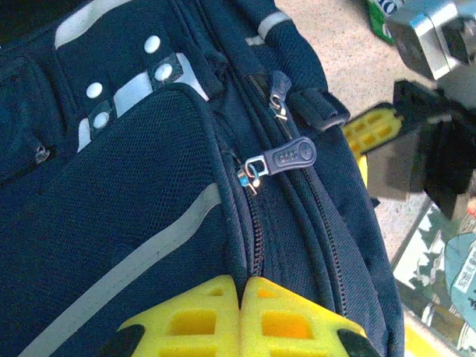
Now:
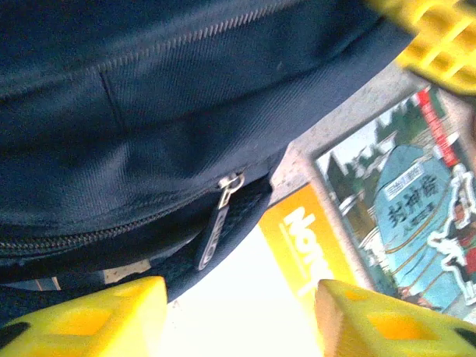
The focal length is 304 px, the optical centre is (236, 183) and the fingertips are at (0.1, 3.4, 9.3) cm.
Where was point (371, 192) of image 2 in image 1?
[445, 293]
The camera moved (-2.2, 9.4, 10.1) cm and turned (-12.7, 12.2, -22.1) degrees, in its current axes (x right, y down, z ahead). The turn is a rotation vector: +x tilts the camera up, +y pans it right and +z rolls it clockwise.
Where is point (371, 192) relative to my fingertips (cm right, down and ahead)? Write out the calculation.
Match in image 1: (445, 293)
Lens distortion: small
Without the rotation = (445, 293) rotated by (12.7, -12.2, 22.1) degrees = (317, 263)
Shift in y = 263 − 192 = 71 px
Pixels from centre = 263 − 183 = 80 px
Depth = (focal length × move down − pixels from centre × move ahead) ÷ shift = (304 × 9.4 − 80 × 10.1) ÷ 71 = (2857.6 − 808) ÷ 71 = 2049.6 ÷ 71 = 28.9 cm
Right of the camera ≈ 13.0 cm
Down from the camera ≈ 0.9 cm
From the fingertips = (right, down, depth) − fingertips = (13.0, 0.9, 28.9) − (0.1, 3.4, 9.3) = (12.9, -2.5, 19.6) cm
Would closing now pinch that exact spot? no
